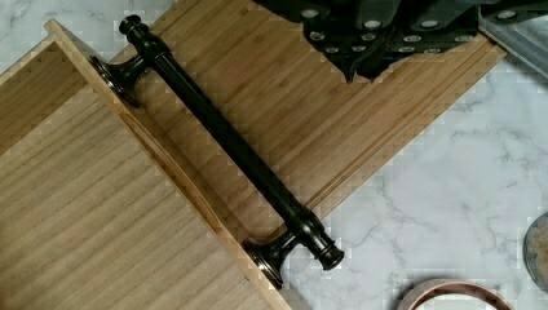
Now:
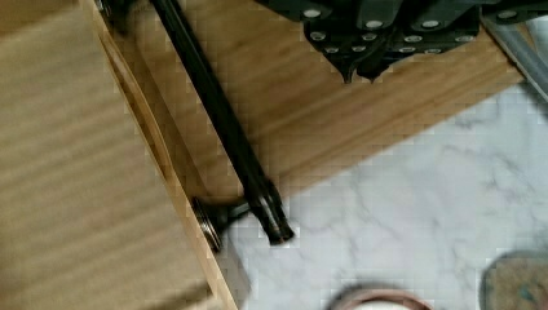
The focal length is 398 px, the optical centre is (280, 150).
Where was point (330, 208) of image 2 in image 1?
[364, 217]
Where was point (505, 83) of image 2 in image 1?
[493, 62]
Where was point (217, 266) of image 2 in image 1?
[283, 299]
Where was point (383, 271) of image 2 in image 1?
[429, 264]
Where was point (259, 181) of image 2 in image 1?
[297, 211]
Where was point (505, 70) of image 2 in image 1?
[489, 50]
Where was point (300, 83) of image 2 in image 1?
[306, 109]
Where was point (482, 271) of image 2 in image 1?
[521, 241]
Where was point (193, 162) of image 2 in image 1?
[228, 207]
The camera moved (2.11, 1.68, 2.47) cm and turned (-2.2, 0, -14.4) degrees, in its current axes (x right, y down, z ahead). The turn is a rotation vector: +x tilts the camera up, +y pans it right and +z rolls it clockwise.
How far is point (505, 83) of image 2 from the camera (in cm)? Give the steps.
Same point in image 1: (493, 62)
Lens distortion: small
Corrected for the turn = (493, 62) rotated by (2.2, 0, 14.4) degrees = (512, 102)
Shift in y = 102 - 83 = 19 px
Pixels from centre = 102 - 150 = -48 px
Depth = (focal length · move down - pixels from centre · move ahead) / shift = (398 · 1.68 - (-48) · 2.47) / 19 = (668.64 - (-118.56)) / 19 = 787.2 / 19 = 41.4 cm
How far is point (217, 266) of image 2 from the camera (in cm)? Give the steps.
Same point in image 1: (283, 299)
Lens distortion: small
Corrected for the turn = (283, 299) rotated by (2.2, 0, 14.4) degrees = (248, 278)
Shift in x = 248 - 217 = 31 px
Pixels from centre = 248 - 280 = -32 px
Depth = (focal length · move right - pixels from centre · move ahead) / shift = (398 · 2.11 - (-32) · 2.47) / 31 = (839.78 - (-79.04)) / 31 = 918.82 / 31 = 29.6 cm
